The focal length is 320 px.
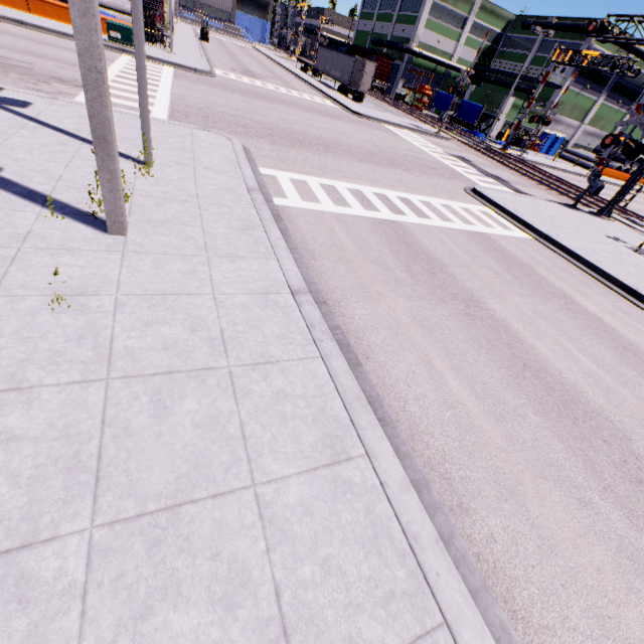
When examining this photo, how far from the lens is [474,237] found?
35.9 ft

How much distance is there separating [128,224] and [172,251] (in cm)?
106

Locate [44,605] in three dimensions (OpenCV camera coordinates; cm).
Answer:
(-182, 186, 212)

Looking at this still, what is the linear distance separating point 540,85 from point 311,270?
39439 millimetres

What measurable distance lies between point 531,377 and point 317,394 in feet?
14.0

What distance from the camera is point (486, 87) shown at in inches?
2216

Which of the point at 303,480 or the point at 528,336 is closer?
the point at 303,480

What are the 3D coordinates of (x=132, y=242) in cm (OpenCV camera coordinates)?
(-314, -132, 533)

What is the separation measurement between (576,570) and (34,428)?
5591mm

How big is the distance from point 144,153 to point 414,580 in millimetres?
9002

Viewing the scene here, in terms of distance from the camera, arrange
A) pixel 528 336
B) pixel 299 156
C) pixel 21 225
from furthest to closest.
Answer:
1. pixel 299 156
2. pixel 528 336
3. pixel 21 225

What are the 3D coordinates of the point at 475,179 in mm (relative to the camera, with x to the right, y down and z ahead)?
(9174, -8512, 19250)

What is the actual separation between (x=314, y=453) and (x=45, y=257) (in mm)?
4603

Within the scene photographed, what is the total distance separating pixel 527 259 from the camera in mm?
10727

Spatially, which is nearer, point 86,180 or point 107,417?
point 107,417

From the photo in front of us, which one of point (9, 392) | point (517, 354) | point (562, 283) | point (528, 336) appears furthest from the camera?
point (562, 283)

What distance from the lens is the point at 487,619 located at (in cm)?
285

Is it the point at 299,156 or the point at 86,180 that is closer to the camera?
the point at 86,180

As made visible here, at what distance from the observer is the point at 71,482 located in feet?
8.70

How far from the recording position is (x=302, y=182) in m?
10.7

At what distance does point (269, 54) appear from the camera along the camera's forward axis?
188ft

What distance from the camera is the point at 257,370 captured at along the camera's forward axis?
4.00 m

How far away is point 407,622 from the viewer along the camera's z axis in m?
2.53
